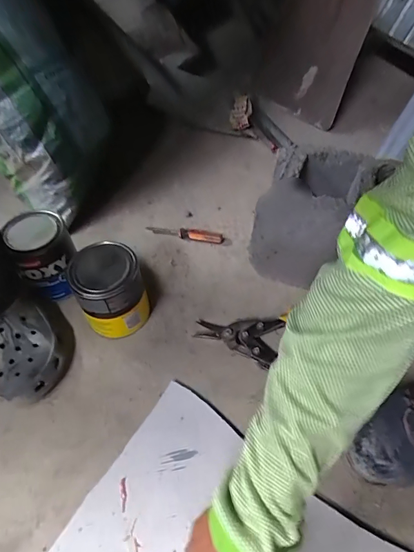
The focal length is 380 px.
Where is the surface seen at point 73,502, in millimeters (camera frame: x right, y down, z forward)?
(-171, 290, 482)

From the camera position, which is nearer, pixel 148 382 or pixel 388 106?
pixel 148 382

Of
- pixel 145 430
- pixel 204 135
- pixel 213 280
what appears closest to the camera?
pixel 145 430

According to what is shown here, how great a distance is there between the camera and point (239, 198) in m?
0.80

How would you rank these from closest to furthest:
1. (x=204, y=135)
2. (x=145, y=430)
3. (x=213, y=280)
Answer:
(x=145, y=430)
(x=213, y=280)
(x=204, y=135)

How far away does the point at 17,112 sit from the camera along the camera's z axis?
659 millimetres

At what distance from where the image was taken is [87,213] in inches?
30.69

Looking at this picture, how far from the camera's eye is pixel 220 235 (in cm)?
73.6

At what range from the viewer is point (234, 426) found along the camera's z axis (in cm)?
52.5

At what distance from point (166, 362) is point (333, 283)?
0.34 m

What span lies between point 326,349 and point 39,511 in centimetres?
42.3

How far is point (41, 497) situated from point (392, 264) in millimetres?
502

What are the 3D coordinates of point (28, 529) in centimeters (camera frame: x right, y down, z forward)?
(-22.0, 31.3, 46.4)

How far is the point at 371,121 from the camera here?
1004mm

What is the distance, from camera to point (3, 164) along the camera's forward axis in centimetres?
72.1

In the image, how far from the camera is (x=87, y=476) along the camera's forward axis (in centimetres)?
50.0

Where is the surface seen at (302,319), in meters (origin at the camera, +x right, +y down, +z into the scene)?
(0.086, 0.039, 0.337)

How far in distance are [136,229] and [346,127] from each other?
2.033ft

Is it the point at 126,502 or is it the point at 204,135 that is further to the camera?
the point at 204,135

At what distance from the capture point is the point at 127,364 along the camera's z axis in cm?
58.6

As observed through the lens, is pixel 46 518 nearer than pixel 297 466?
No

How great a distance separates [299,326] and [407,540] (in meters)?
0.33

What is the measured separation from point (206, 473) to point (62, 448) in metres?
0.20
